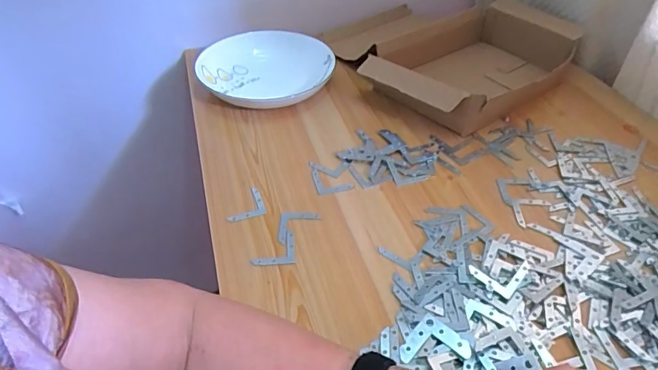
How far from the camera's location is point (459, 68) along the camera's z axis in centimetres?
73.2

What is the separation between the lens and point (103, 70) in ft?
2.669

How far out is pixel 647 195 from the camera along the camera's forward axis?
1.635 ft

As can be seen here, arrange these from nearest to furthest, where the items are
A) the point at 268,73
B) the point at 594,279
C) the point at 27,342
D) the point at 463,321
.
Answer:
the point at 27,342, the point at 463,321, the point at 594,279, the point at 268,73

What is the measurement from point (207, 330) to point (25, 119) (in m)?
0.760

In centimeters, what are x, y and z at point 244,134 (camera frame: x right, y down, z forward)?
(-10.9, -6.5, 56.8)

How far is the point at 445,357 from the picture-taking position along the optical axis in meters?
0.347

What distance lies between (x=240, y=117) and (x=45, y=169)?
0.553 metres

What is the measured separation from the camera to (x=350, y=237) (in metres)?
0.448

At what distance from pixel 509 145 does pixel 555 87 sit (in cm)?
19.4

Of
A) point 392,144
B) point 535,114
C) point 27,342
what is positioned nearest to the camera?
point 27,342

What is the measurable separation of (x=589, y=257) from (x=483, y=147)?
18.5 centimetres

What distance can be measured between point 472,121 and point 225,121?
32.0 centimetres

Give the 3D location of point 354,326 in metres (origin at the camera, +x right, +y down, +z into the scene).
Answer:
(0.022, 0.121, 0.377)

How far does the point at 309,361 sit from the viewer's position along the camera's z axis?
28.6 cm

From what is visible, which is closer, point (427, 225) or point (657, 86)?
point (427, 225)

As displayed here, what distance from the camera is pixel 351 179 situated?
51.2 cm

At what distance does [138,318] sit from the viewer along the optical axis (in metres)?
0.272

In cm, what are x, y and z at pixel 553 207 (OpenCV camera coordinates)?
(24.5, 2.4, 48.4)

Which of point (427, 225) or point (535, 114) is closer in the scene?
point (427, 225)

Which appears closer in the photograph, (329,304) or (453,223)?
(329,304)

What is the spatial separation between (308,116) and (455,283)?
308 millimetres

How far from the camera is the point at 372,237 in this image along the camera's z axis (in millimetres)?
449
